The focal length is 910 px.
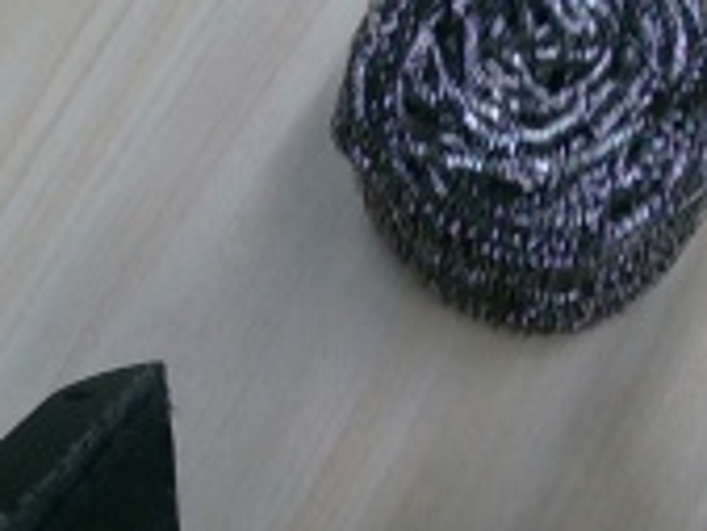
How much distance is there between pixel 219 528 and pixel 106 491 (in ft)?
0.235

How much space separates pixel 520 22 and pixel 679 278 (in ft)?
0.180

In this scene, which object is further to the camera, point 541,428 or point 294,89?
point 294,89

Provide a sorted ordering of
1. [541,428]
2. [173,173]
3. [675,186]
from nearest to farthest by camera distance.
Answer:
[675,186] → [541,428] → [173,173]

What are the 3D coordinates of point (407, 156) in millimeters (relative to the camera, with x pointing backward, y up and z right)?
(-126, 15, 8)

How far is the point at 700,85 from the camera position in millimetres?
125

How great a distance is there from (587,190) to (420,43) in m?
0.031

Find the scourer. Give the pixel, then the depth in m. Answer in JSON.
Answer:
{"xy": [541, 114], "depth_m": 0.123}

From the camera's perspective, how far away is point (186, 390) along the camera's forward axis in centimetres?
15.6

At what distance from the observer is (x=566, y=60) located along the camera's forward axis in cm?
12.5

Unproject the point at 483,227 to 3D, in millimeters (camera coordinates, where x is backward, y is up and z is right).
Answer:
(-124, 5, 18)

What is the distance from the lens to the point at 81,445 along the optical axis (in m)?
0.079

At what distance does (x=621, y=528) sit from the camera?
141mm

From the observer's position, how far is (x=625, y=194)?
121 millimetres

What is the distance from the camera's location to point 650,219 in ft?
0.398

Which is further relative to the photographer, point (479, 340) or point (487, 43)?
point (479, 340)

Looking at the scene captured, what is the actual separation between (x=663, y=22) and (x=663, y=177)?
0.075 feet

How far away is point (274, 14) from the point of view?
0.177 m
